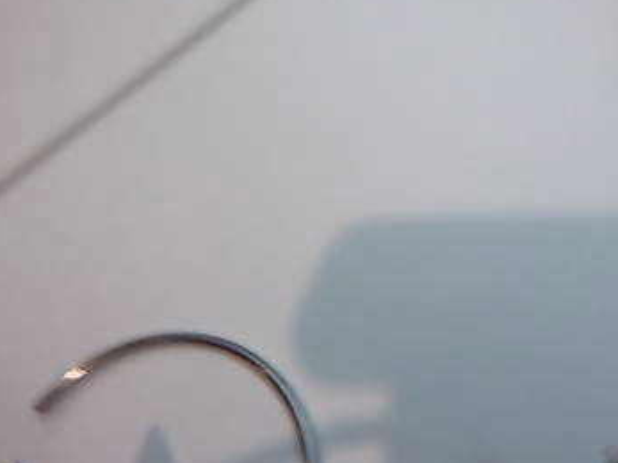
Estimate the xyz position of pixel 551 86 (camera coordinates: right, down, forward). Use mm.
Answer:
(44, -26, 142)

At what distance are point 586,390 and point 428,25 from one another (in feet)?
0.24

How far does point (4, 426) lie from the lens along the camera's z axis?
14.9 centimetres

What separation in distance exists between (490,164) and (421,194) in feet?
0.04

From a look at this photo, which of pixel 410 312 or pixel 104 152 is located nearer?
pixel 410 312

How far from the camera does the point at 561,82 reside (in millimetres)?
141

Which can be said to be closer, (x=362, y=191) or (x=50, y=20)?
(x=362, y=191)

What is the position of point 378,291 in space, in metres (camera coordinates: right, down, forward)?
(0.012, 0.010, 0.138)

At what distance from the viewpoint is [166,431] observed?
141mm

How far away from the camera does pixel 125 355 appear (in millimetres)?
147

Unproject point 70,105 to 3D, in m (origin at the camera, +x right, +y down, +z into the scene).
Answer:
(-0.047, -0.025, 0.167)

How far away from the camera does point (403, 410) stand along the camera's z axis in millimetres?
131

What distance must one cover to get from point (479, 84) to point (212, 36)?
55 mm

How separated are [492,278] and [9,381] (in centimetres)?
8.5

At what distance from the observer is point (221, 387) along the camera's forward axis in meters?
0.14

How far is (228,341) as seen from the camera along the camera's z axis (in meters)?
0.14

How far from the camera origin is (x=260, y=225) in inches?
5.83

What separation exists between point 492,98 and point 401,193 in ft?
0.08

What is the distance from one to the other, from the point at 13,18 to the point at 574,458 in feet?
0.46

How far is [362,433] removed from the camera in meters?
0.13
